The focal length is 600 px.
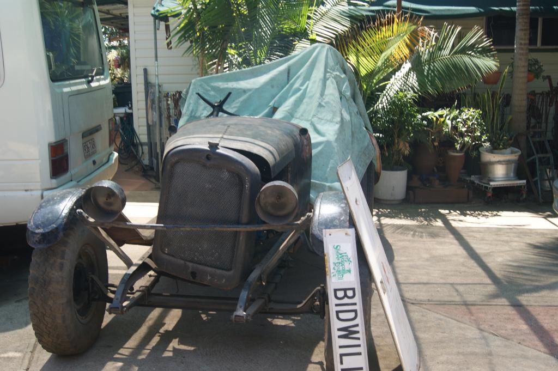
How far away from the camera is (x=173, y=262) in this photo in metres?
3.84

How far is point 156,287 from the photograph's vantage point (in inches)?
204

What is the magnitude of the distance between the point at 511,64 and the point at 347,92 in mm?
4989

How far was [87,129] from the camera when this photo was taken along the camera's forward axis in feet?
18.7

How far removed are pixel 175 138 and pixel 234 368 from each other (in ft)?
5.10

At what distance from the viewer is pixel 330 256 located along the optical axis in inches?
123

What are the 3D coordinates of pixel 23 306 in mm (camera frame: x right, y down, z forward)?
(-2013, 954, 4742)

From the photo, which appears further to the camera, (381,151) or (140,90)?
(140,90)

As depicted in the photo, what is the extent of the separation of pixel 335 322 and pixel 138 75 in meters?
8.03

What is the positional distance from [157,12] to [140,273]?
17.0 feet

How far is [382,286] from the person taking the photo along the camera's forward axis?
123 inches

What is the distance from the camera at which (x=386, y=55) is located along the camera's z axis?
7742 millimetres

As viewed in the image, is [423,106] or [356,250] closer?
[356,250]

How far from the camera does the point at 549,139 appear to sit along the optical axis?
32.0 ft

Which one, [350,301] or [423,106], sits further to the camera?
[423,106]

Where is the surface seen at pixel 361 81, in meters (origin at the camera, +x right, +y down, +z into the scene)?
(1.09, -1.36, 7.91)

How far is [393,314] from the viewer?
123 inches

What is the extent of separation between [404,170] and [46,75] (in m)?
4.84

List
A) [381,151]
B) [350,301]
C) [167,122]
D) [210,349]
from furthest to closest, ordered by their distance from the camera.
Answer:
1. [167,122]
2. [381,151]
3. [210,349]
4. [350,301]

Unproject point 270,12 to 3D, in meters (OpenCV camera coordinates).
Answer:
(-0.11, -2.11, 7.34)

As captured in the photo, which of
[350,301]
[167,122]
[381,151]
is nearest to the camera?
[350,301]

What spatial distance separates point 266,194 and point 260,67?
8.26 feet

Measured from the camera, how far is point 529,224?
23.5 ft
